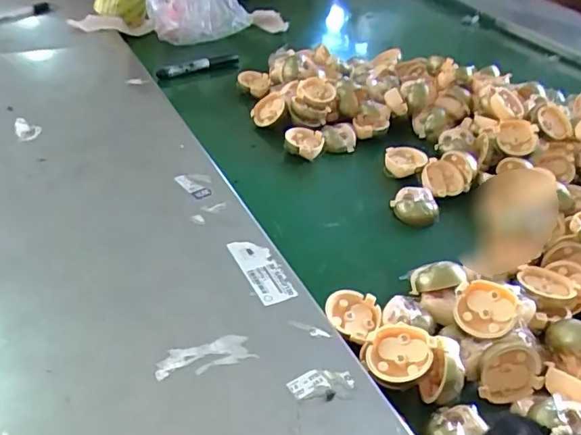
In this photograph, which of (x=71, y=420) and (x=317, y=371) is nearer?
(x=71, y=420)

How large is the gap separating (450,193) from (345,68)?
1.054ft

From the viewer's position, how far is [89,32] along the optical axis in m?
0.789

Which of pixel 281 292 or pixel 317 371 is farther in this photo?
pixel 281 292

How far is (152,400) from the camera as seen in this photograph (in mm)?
340

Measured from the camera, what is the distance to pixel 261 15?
0.962 meters

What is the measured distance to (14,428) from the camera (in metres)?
0.312

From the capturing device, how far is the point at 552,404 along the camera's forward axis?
0.356 metres

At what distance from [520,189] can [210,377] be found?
39.3 cm

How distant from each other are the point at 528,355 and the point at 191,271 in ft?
0.908

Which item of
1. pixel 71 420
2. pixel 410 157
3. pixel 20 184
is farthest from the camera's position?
pixel 410 157

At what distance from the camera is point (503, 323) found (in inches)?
15.86

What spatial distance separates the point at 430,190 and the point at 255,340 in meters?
0.303

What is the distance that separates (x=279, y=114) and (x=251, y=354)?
0.390 meters

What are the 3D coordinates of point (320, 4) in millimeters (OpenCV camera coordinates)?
(84, -590, 1406)

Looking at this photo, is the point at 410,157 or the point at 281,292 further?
the point at 410,157

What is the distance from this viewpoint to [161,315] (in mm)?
394

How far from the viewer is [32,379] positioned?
1.116ft

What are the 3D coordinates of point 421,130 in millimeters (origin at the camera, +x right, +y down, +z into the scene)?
(177, -119, 688)

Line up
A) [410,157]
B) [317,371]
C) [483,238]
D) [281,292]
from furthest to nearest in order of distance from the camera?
[410,157] > [483,238] > [281,292] > [317,371]

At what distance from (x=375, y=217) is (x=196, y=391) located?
0.296 m

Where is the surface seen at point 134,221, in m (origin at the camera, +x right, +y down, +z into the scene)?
(-0.147, 0.004, 0.480)

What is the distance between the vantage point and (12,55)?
82.4 centimetres
